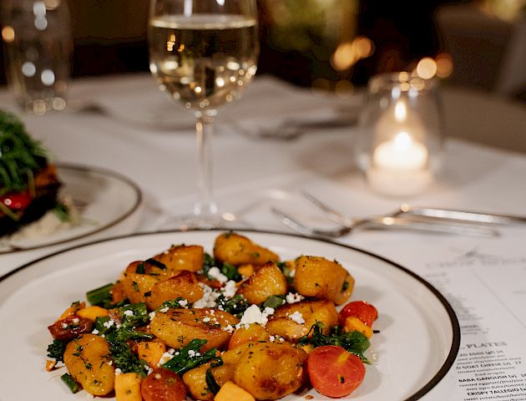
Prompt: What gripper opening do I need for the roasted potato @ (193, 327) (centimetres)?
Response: 2.3 cm

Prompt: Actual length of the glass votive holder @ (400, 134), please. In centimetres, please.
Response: 10.1 cm

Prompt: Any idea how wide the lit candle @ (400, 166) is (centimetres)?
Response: 5.2 cm

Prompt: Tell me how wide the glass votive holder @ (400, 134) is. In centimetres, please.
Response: 6.8 cm

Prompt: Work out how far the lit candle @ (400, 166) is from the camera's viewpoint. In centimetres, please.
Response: 80.7 cm

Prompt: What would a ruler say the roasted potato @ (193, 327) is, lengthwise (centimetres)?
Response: 4.9 cm

